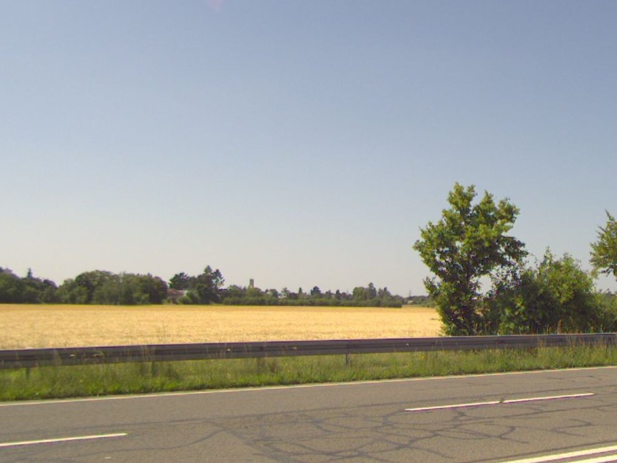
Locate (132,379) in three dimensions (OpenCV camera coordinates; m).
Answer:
(-2.96, 2.45, 11.92)

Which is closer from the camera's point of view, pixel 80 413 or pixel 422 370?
pixel 80 413

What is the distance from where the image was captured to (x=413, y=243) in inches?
883

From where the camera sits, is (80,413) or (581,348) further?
(581,348)

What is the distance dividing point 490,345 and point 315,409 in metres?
8.14

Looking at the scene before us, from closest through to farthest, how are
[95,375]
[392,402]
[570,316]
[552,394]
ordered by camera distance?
1. [392,402]
2. [552,394]
3. [95,375]
4. [570,316]

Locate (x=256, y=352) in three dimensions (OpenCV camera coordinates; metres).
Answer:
(-1.01, 2.33, 13.56)

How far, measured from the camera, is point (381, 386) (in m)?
11.1

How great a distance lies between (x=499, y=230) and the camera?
21717 mm

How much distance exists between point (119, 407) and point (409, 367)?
6377mm

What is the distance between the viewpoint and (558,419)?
7.41 metres

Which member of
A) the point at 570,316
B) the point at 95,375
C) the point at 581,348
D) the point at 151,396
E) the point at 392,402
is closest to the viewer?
the point at 392,402

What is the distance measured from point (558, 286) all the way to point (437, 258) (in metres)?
4.04

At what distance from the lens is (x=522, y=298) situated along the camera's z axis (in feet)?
66.6

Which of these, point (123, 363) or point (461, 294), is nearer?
point (123, 363)

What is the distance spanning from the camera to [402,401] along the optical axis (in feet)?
30.7

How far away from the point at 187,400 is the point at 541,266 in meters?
14.7

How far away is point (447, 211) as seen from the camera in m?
21.5

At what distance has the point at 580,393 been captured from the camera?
31.5 ft

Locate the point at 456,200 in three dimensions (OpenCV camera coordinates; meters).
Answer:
(4.89, -1.00, 21.72)

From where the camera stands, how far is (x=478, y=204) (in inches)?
874

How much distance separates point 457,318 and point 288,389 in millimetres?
11666

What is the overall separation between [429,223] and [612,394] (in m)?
12.3
